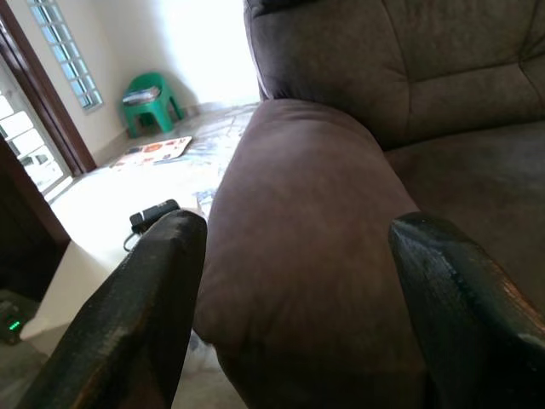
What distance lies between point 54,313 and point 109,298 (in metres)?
0.747

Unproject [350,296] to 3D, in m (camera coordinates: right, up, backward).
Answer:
(0.061, -0.077, -0.279)

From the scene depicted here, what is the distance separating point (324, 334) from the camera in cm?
27.8

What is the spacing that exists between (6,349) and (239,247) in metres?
1.207

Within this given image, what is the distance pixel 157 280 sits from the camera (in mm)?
64

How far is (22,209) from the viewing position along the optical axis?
81.9 cm

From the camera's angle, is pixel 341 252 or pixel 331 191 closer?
pixel 341 252

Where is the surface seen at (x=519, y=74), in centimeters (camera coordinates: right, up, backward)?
(50.8, 26.3, -71.2)

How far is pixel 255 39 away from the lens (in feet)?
2.491

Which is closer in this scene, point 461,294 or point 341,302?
point 461,294

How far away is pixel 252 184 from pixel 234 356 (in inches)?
7.35

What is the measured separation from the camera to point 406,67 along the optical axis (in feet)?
2.325

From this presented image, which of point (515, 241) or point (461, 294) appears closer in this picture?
point (461, 294)

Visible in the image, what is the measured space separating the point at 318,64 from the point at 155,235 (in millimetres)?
711

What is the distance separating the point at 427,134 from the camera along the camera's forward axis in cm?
75.4

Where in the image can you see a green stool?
(152, 105)

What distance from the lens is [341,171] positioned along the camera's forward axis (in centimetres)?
42.0

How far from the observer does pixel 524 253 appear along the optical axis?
0.408 meters
